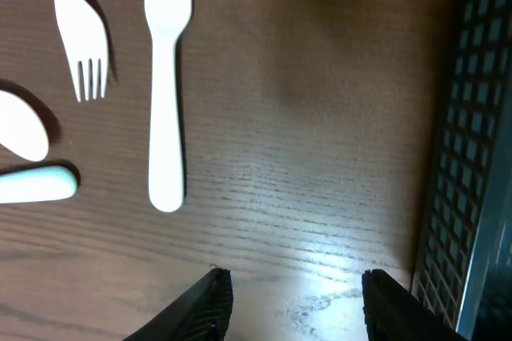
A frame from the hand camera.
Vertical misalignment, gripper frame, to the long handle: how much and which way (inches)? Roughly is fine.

1 inch up

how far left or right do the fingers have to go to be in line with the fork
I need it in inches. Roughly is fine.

5 inches to the left

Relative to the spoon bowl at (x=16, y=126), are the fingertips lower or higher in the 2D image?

Lower

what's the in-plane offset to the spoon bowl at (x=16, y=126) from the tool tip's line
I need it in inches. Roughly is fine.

7 inches to the left, then 1 inch up

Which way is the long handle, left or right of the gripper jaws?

Left

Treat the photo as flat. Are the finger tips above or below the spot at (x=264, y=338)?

Above

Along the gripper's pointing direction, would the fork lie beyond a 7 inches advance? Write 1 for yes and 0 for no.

0

